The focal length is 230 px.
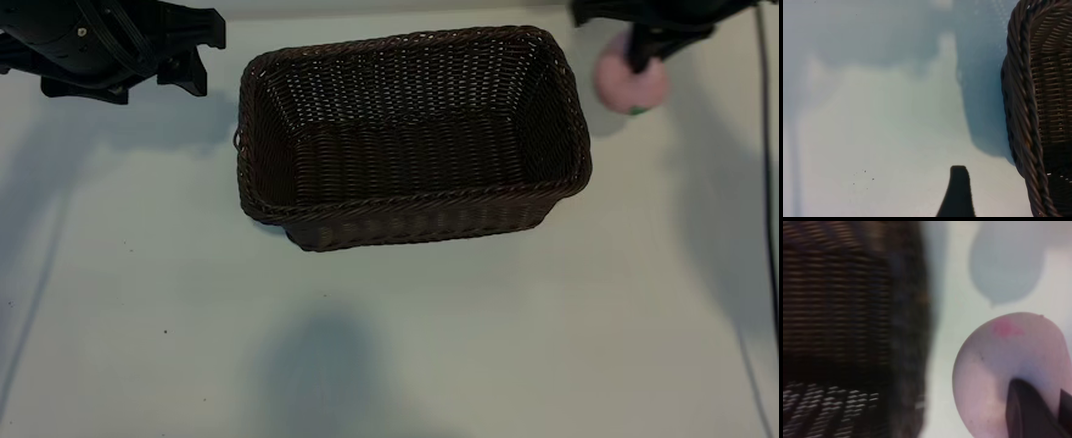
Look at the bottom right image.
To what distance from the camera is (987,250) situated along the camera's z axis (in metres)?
0.219

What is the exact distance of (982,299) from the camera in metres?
0.225

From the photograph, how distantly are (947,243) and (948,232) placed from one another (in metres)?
0.010

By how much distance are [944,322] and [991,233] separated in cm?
9.3

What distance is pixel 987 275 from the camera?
0.222 meters

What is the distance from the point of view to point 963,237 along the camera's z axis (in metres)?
0.218

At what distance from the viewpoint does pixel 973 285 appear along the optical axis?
22.5cm

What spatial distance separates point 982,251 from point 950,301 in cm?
5.6

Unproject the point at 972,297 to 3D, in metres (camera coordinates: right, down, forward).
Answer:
(0.042, -0.027, 0.225)

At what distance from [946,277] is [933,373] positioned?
9.7 centimetres

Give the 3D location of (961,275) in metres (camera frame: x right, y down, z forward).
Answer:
(0.032, -0.047, 0.224)

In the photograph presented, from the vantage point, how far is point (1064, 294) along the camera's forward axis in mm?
222

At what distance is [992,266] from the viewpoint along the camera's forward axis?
0.723ft

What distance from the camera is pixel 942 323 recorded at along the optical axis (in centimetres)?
22.9

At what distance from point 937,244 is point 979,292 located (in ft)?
0.200

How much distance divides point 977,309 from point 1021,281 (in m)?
0.048

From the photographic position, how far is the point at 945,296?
0.227 m

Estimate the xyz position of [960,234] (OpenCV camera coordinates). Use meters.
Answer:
(0.030, -0.085, 0.217)
